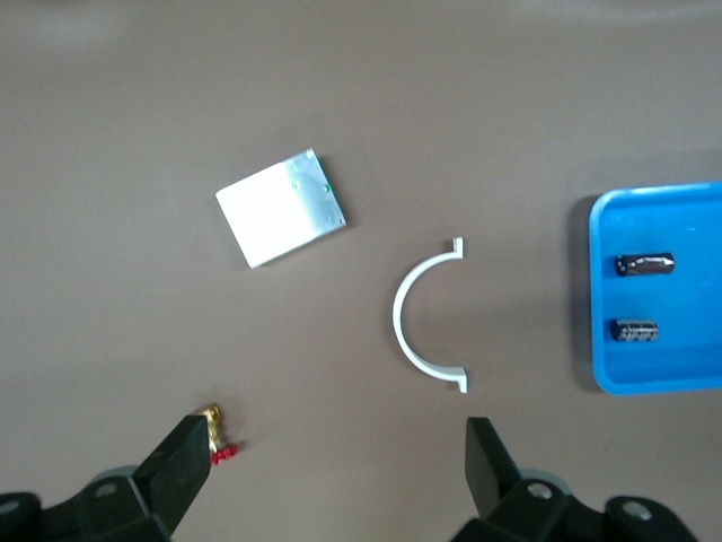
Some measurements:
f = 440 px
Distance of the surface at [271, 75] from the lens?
0.55 meters.
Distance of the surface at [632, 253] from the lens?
0.57 meters.
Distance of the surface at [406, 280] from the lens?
0.55 meters.
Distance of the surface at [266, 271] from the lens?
0.57 meters.
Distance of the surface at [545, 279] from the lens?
0.58 meters.
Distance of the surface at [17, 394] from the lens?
0.59 meters.
